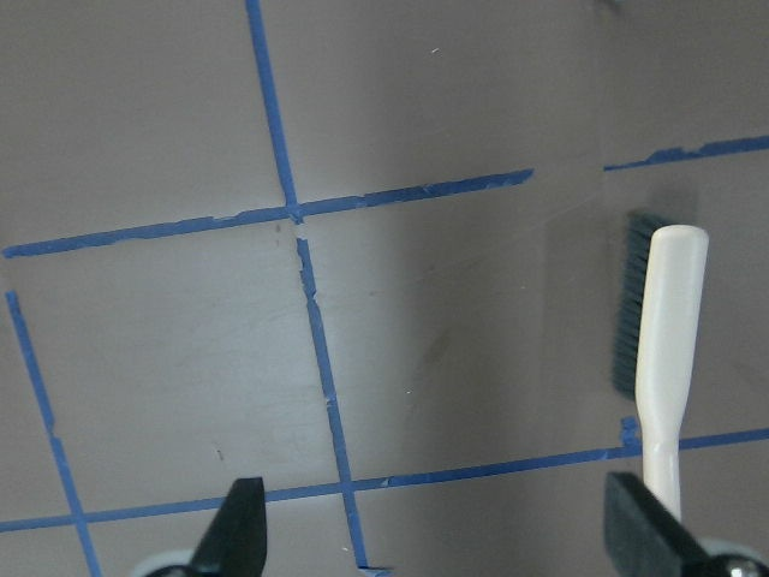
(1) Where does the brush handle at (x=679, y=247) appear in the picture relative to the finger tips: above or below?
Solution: Above.
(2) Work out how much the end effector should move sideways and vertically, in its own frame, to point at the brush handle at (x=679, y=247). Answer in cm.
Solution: 18.2 cm right, then 6.2 cm up.
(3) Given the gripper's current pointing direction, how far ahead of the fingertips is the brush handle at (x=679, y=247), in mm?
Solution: 225 mm.
